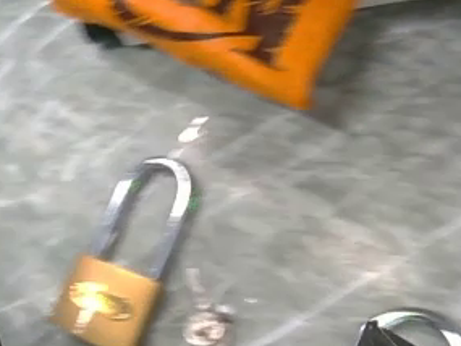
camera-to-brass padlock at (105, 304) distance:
35.2 cm.
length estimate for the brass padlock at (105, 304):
11.6 cm.
